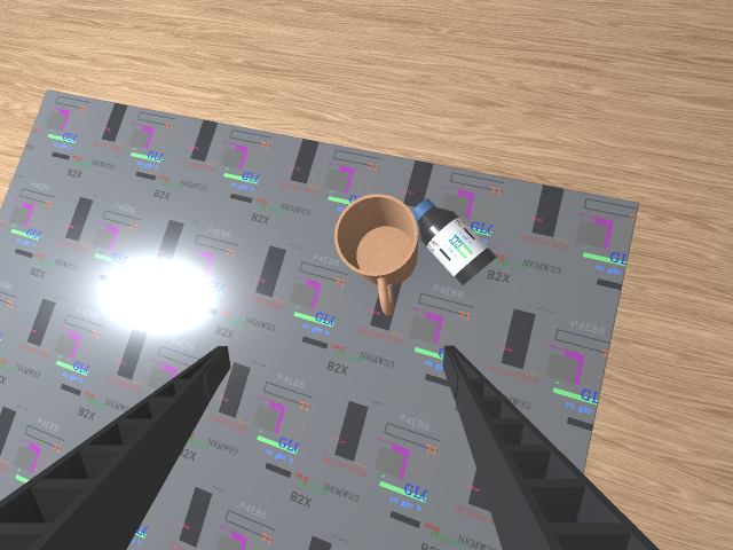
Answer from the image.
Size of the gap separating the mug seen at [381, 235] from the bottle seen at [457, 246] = 0.6 cm
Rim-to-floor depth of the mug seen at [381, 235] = 10.5 cm
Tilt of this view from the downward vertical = 12 degrees
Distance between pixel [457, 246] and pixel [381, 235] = 10.5 cm
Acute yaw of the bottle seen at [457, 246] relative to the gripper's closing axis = 50 degrees
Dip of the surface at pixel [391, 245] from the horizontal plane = 0 degrees
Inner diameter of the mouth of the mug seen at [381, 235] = 7.8 cm
